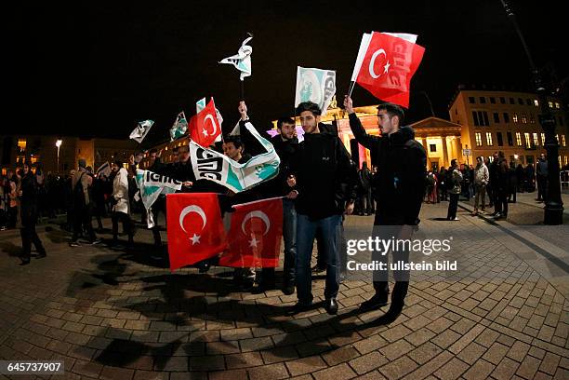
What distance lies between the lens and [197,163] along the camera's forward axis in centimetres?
423

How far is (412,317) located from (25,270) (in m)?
6.95

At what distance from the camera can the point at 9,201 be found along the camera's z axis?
11.7 metres

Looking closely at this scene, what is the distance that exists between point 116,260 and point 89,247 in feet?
6.97

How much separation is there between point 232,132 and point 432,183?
14175 millimetres

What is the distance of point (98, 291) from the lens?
4473mm

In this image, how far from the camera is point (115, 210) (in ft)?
25.1

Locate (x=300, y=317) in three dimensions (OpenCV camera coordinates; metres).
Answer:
(0.19, 1.46, 3.36)

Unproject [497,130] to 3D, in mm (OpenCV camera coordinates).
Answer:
(44796, -12395, 61250)

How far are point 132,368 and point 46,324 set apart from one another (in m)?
1.69

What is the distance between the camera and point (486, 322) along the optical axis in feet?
10.0

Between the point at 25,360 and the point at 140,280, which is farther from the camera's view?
the point at 140,280

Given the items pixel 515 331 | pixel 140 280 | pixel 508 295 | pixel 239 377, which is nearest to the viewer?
pixel 239 377

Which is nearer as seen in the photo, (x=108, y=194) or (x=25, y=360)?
(x=25, y=360)

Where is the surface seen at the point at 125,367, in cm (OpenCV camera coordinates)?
(-140, 156, 257)

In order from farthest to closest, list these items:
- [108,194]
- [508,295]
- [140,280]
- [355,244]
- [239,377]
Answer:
1. [108,194]
2. [355,244]
3. [140,280]
4. [508,295]
5. [239,377]

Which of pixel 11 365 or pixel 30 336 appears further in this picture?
pixel 30 336

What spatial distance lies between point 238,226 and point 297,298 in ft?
4.27

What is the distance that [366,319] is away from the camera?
322 centimetres

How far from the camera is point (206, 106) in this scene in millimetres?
6680

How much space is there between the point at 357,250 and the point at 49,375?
5361 mm

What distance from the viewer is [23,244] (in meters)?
6.25

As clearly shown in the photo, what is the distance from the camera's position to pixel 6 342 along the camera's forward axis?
10.1 ft
